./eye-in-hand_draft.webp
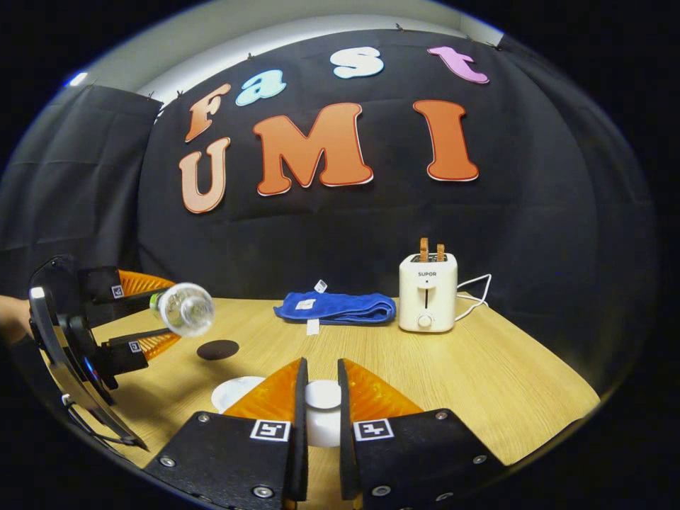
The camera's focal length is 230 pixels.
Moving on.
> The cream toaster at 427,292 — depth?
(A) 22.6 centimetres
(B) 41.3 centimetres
(B) 41.3 centimetres
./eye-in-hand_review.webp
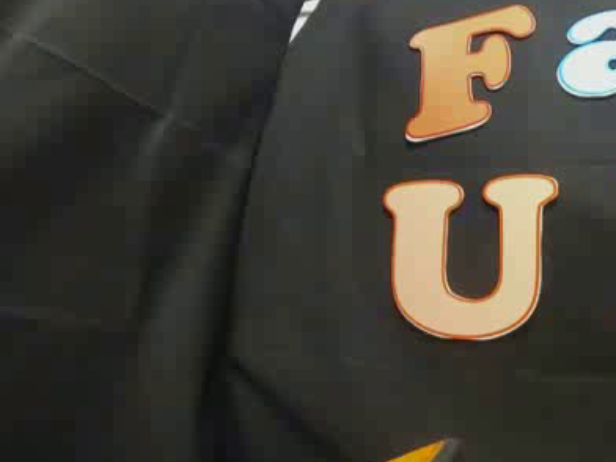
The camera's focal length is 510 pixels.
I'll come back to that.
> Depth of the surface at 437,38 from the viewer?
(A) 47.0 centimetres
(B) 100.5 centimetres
(B) 100.5 centimetres
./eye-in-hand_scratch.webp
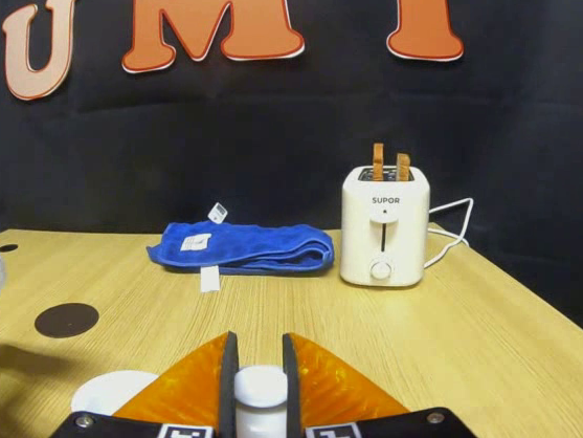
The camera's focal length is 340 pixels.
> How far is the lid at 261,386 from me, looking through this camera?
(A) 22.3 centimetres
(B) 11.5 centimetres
(B) 11.5 centimetres
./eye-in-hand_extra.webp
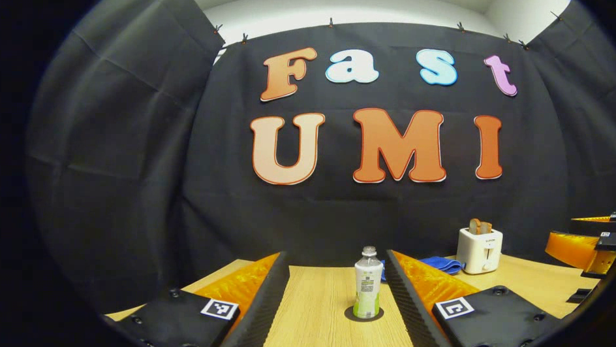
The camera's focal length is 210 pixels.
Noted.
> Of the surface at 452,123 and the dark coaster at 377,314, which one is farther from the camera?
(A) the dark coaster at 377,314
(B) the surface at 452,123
(B) the surface at 452,123
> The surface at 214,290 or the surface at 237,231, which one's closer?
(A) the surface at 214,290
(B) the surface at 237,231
(A) the surface at 214,290
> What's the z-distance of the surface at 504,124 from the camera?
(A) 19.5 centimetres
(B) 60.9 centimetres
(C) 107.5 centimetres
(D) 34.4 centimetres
(B) 60.9 centimetres
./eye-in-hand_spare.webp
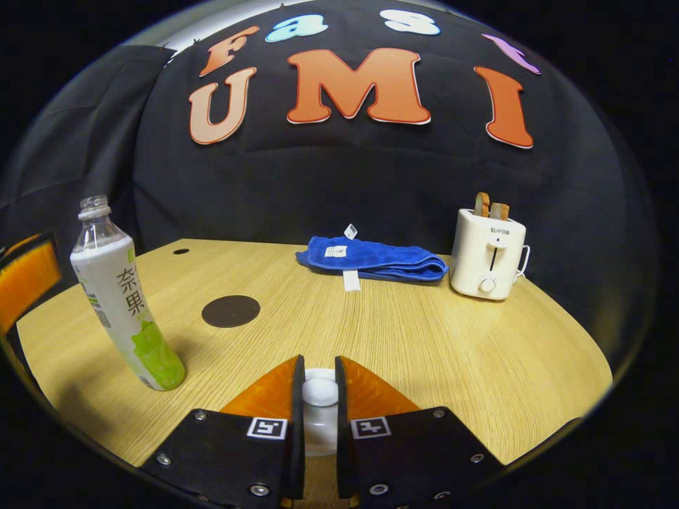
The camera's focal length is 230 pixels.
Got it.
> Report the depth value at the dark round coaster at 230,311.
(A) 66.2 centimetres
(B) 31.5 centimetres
(B) 31.5 centimetres
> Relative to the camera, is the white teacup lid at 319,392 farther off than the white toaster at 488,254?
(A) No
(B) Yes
(A) No
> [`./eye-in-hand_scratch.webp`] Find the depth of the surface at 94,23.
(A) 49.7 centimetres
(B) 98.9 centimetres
(A) 49.7 centimetres
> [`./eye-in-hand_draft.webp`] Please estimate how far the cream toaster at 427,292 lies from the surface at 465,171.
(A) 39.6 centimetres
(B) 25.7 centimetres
(A) 39.6 centimetres
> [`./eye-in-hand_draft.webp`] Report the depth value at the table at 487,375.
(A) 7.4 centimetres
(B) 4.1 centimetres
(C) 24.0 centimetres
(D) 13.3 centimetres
(C) 24.0 centimetres
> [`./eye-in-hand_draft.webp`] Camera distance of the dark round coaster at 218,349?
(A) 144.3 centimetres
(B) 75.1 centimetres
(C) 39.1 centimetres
(C) 39.1 centimetres
